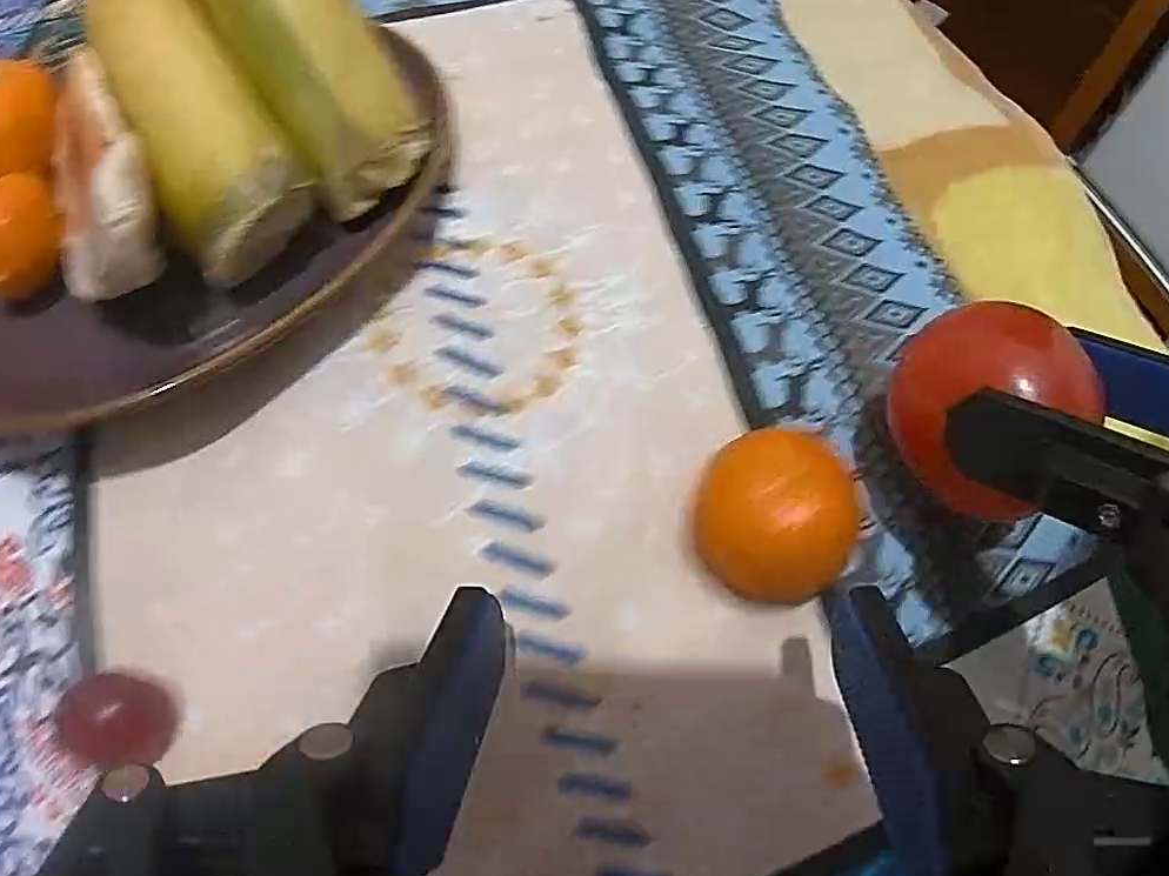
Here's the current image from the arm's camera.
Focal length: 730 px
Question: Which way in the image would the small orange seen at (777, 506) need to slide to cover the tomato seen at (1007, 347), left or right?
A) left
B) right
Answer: B) right

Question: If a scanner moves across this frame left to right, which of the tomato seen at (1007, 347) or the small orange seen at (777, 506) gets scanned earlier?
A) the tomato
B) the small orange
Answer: B) the small orange

